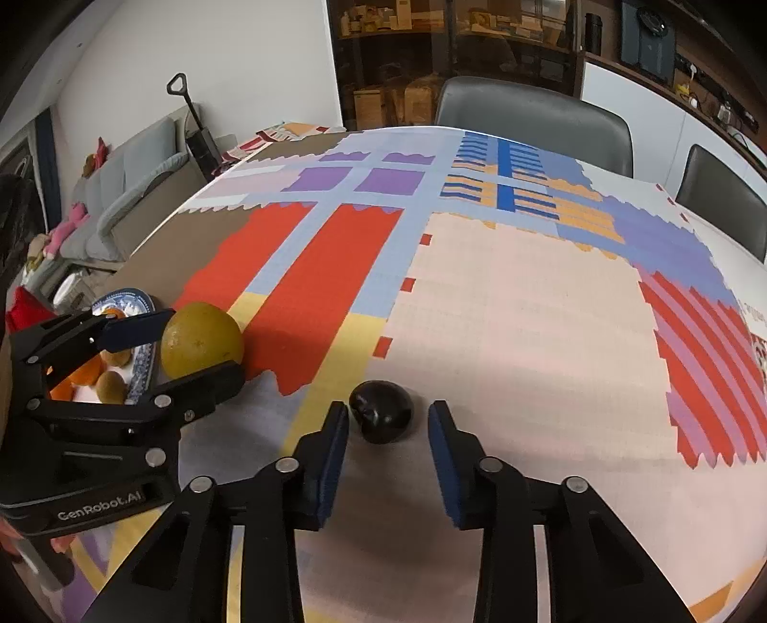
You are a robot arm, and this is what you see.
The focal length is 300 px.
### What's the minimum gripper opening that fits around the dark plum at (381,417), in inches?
Approximately 1.0 inches

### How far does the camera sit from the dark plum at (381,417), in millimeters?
Approximately 113 millimeters

